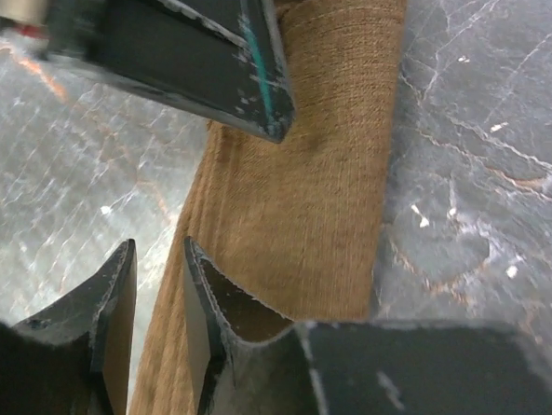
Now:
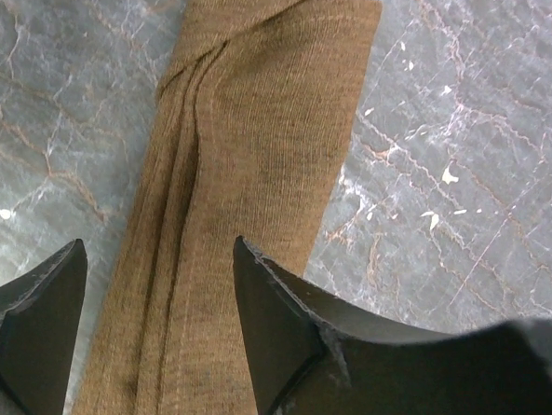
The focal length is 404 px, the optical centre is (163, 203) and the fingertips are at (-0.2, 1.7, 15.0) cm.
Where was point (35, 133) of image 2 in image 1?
[134, 152]
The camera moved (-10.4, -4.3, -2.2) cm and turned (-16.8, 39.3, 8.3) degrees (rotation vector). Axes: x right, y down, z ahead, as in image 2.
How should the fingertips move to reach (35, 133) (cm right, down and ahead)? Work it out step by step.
In image 1: (134, 152)
Lens distortion: small
Without the rotation = (134, 152) rotated by (16.8, -39.3, -8.3) degrees = (-272, 4)
Disparity in x = -272 − 35 = -307 px
Pixels from centre = -272 − 163 = -435 px
Depth = (focal length × move right − pixels from centre × move ahead) ÷ disparity = (404 × (-10.4) − (-435) × (-2.2)) ÷ (-307) = (-4201.6 − 957) ÷ (-307) = -5158.6 ÷ (-307) = 16.8 cm
Right of the camera = (x − centre x) × depth ÷ focal length = (35 − 163) × 16.8 ÷ 404 = -5.3 cm
Down from the camera = (y − centre y) × depth ÷ focal length = (133 − 203) × 16.8 ÷ 404 = -2.9 cm
From the fingertips = (right, down, depth) − fingertips = (-5.3, -2.9, 16.8) − (-0.2, 1.7, 15.0) = (-5.1, -4.6, 1.8) cm
If I closed now, would that point be between the fingertips? no
